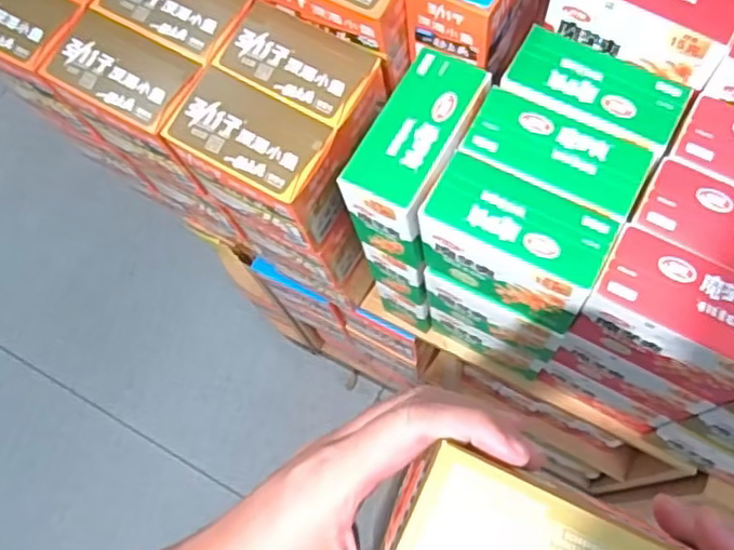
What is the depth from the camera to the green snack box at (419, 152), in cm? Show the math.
Edges: (440, 51), (365, 246)
Actual size across the line of sight ≈ 17.1 cm
Size in pixels = √((440 − 365)² + (246 − 51)²) = 209 px
Focal length ≈ 720 px
Distance from the camera = focal length × actual size ÷ size in pixels = 720 × 17.1 ÷ 209 = 58.9 cm
